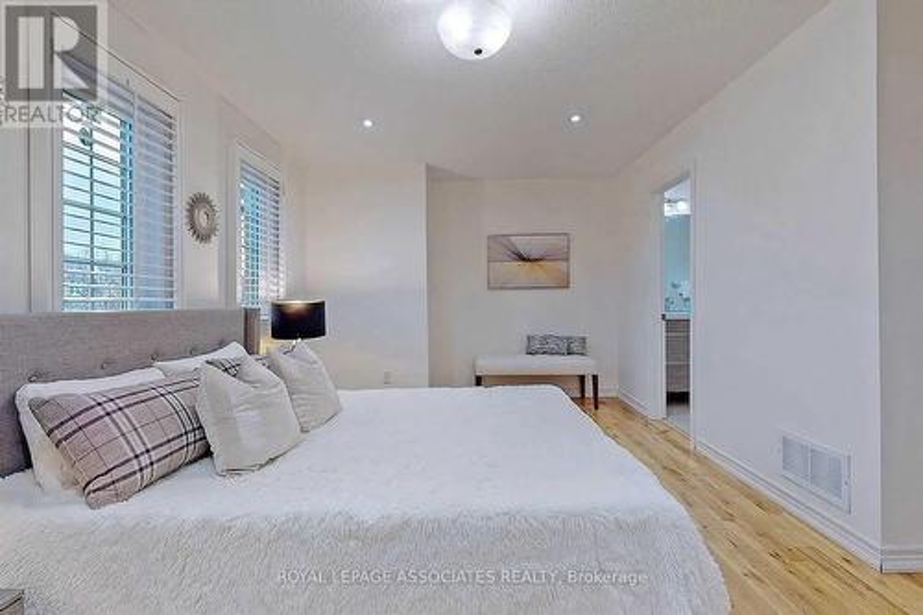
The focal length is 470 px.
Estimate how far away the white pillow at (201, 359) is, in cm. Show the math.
Edge pixels: (158, 370), (244, 348)
Real size ≈ 37.3 cm
Apparent size = √((244 - 158)² + (370 - 348)²) = 89 px
Distance from the camera = focal length × real size / apparent size = 470 × 37.3 / 89 = 197.0 cm
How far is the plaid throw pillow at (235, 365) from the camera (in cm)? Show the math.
Edge pixels: (205, 362), (266, 359)
Real size ≈ 25.0 cm
Apparent size = √((266 - 205)² + (362 - 359)²) = 61 px
Distance from the camera = focal length × real size / apparent size = 470 × 25.0 / 61 = 192.6 cm
